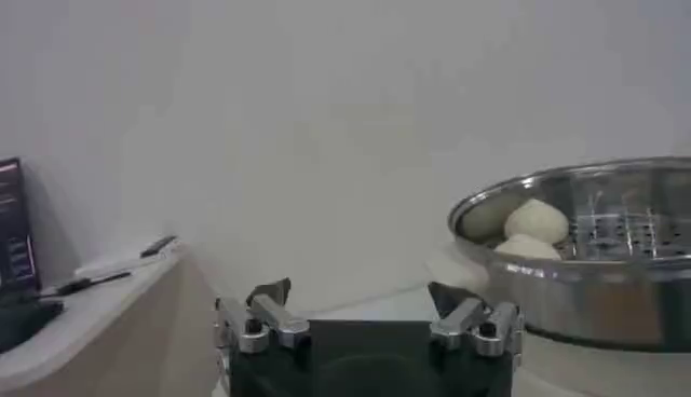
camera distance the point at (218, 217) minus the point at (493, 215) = 0.208 metres
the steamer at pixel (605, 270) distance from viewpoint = 0.253 metres
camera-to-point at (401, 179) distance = 0.678 metres
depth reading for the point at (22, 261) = 0.646 metres
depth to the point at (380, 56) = 0.623 metres
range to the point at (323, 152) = 0.668 metres
